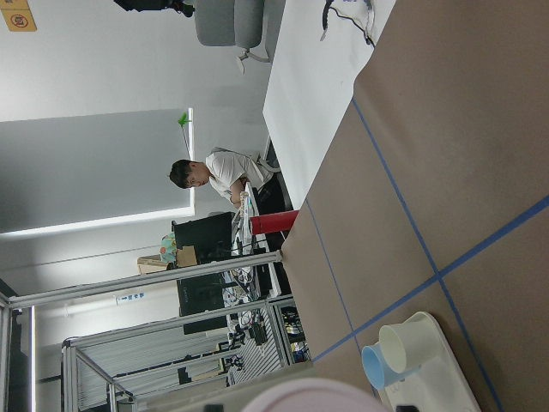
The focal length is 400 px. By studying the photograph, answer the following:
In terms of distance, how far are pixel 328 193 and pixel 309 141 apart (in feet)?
1.252

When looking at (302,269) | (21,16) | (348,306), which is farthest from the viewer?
(21,16)

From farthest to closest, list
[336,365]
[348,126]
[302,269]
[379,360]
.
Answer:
1. [302,269]
2. [336,365]
3. [348,126]
4. [379,360]

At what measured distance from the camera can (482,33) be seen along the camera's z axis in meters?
0.495

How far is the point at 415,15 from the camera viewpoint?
606 millimetres

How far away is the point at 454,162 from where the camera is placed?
1.882ft

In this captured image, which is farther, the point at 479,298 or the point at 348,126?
the point at 348,126

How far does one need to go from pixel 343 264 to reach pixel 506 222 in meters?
0.510

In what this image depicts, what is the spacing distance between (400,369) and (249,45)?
2386mm

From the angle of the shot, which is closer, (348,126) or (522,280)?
(522,280)

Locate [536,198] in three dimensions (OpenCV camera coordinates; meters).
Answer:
(0.302, -0.007, 0.457)

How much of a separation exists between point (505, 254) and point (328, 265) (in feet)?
1.929

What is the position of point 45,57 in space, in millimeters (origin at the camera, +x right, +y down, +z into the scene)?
(-1522, -969, 2611)

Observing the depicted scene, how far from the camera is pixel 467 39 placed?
51.8 cm

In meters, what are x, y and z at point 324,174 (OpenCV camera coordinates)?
(0.126, -0.077, 1.014)

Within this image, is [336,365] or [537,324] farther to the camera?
[336,365]

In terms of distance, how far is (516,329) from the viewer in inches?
20.04

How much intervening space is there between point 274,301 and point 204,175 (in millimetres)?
1112

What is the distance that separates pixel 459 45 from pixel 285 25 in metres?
0.991

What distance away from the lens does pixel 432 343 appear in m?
0.641

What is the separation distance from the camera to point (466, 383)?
604 mm

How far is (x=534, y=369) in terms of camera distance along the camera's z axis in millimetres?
491

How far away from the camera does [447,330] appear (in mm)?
642
